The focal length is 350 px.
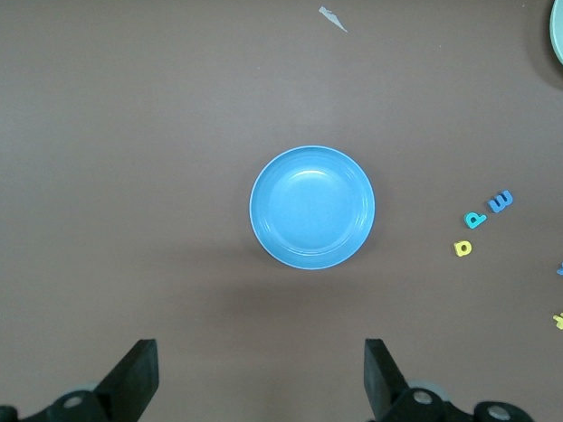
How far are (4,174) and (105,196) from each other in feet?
0.541

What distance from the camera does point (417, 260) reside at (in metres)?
0.588

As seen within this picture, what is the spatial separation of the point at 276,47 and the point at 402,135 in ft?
0.795

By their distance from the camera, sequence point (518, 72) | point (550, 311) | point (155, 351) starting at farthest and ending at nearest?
point (550, 311), point (518, 72), point (155, 351)

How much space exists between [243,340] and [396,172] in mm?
385

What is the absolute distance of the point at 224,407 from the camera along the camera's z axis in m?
0.620

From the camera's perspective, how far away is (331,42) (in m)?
0.545

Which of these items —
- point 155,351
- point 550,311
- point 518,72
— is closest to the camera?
point 155,351

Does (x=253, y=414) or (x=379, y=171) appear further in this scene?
(x=253, y=414)

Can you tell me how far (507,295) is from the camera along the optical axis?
595 millimetres

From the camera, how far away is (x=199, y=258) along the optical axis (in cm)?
58.7

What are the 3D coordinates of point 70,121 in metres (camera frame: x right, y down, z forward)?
(-0.337, -0.143, 0.559)

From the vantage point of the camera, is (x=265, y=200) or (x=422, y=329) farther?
(x=422, y=329)

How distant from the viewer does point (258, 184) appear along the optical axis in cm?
54.9

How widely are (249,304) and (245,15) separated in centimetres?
46.3

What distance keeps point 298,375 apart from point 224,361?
13.2cm

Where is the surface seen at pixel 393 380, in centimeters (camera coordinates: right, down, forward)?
(3.7, 5.6, 11.4)

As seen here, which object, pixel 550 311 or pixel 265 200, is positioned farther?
pixel 550 311

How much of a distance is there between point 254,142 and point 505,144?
0.407 meters

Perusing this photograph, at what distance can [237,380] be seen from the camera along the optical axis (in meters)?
0.614

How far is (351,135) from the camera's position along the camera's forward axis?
22.16 inches

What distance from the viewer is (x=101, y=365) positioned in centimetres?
60.8

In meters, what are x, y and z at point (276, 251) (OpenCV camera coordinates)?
(-0.008, 0.066, 0.566)
